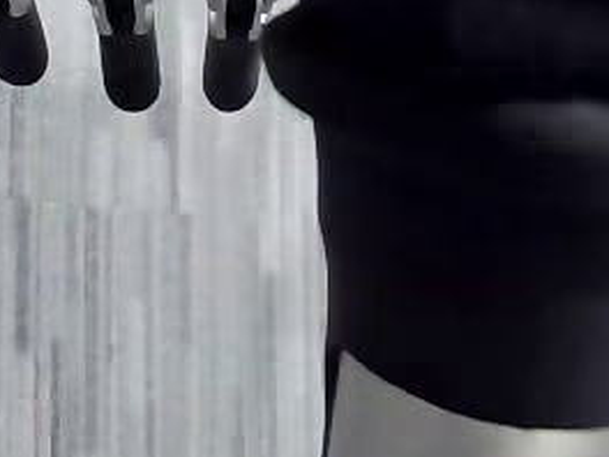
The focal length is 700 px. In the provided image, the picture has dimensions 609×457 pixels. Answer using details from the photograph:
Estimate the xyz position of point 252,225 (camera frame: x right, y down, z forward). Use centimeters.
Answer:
(-6.2, -0.5, 78.9)

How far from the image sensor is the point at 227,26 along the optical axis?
0.507 ft

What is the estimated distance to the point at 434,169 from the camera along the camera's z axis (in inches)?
2.52

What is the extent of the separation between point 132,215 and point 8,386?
0.639 feet

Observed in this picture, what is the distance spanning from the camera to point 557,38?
5.6 centimetres

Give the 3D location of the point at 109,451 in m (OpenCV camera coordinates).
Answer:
(-0.193, 0.217, 0.675)

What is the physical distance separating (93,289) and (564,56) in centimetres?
64.1

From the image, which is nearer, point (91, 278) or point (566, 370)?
point (566, 370)

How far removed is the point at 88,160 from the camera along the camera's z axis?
642mm

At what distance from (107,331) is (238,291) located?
16.5 centimetres

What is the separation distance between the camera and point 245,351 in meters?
0.79

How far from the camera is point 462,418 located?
85 millimetres

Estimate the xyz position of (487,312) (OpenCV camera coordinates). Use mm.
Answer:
(19, 9, 74)

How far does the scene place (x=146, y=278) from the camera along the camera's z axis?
69.6 cm

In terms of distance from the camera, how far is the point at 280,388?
2.712ft

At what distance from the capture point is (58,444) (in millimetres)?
636

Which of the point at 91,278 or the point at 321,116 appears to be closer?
the point at 321,116

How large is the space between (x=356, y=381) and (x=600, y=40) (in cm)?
5.1

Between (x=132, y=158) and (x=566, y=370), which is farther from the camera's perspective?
(x=132, y=158)

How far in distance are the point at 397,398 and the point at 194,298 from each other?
26.27 inches
